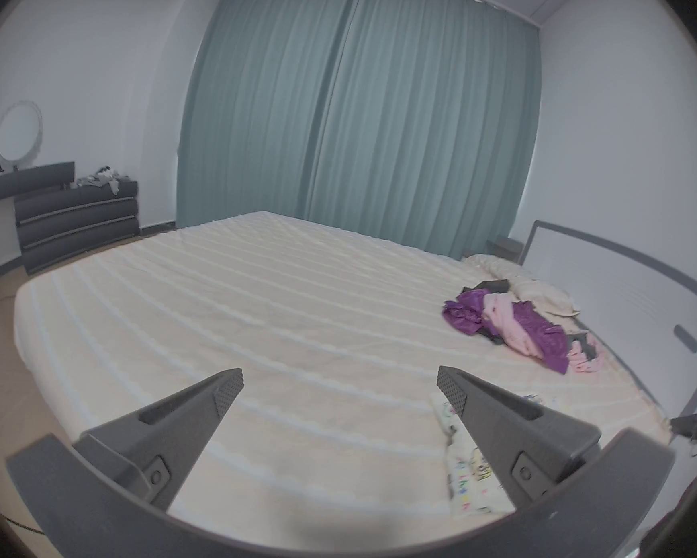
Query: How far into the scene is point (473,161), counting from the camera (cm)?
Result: about 136.2 cm
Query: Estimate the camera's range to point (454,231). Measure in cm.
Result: about 159.3 cm
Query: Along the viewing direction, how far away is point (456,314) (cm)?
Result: about 55.1 cm
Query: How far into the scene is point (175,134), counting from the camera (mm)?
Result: about 1409 mm
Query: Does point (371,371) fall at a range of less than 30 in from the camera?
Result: yes
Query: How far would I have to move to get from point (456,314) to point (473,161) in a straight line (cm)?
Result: about 146.9 cm
